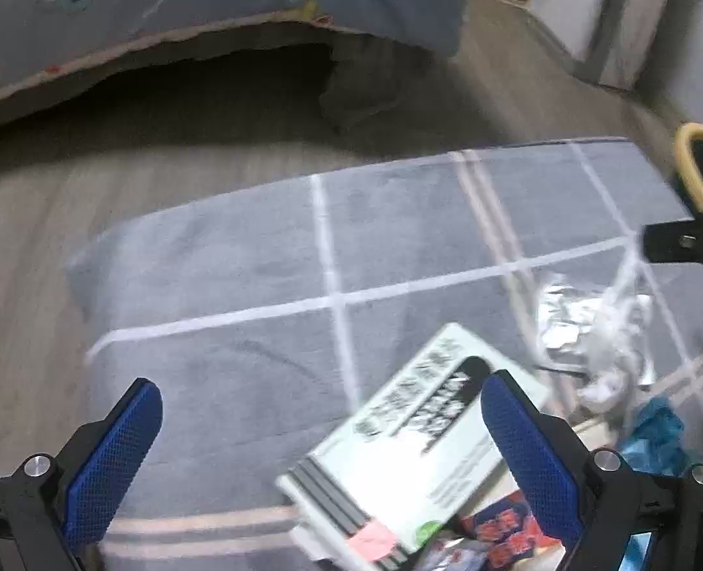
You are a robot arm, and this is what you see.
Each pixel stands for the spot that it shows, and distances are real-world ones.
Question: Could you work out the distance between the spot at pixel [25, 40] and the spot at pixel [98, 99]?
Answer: About 304mm.

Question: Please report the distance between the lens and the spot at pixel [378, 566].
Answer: About 142mm.

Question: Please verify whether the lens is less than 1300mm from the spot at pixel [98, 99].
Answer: Yes.

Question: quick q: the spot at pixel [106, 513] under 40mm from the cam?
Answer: No.

